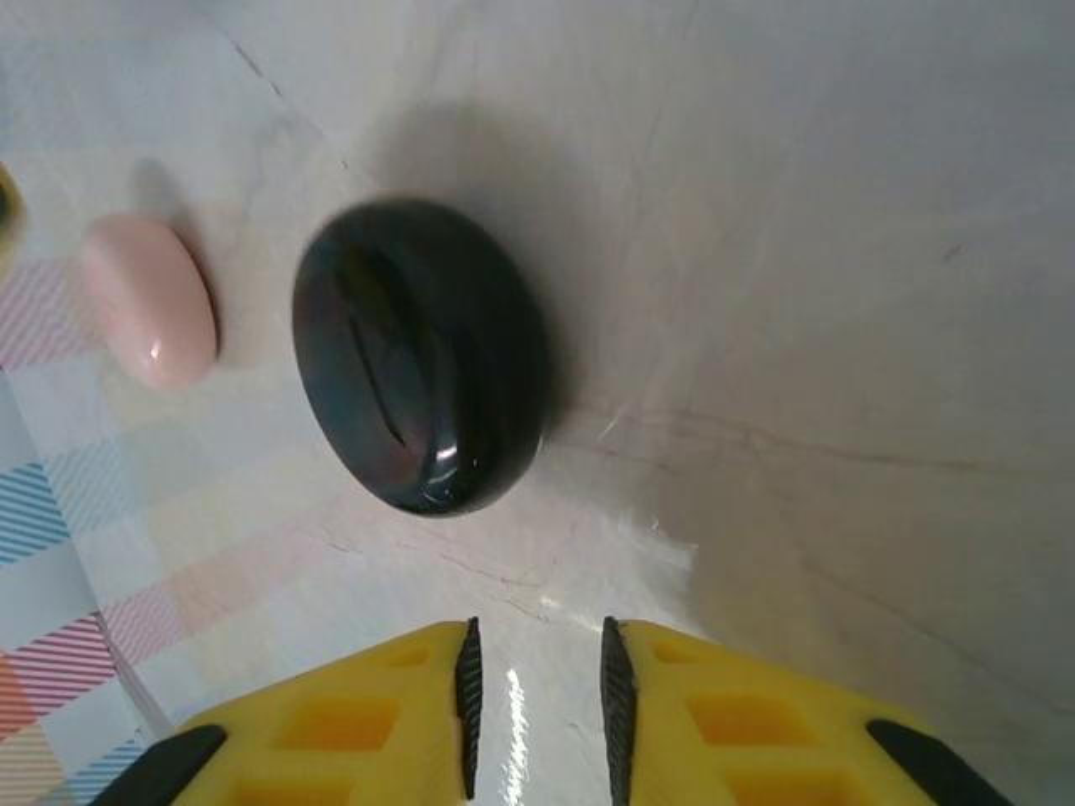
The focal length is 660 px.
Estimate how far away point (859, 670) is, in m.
0.079
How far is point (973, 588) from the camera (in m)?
0.067
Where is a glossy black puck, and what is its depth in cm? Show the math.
Position in the image: (420, 378)
Endpoints: (373, 202), (475, 509)
Span in pixels = sqrt((475 - 373)**2 + (509 - 202)**2) = 324 px
True span ~ 4.5 cm
Depth = focal length * true span / span in pixels = 660 * 4.5 / 324 = 9.2 cm
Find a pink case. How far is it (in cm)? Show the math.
Position in the image: (152, 299)
Endpoints: (119, 213), (183, 386)
Span in pixels = sqrt((183 - 119)**2 + (386 - 213)**2) = 184 px
True span ~ 4.8 cm
Depth = focal length * true span / span in pixels = 660 * 4.8 / 184 = 17.2 cm
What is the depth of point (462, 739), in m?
0.079
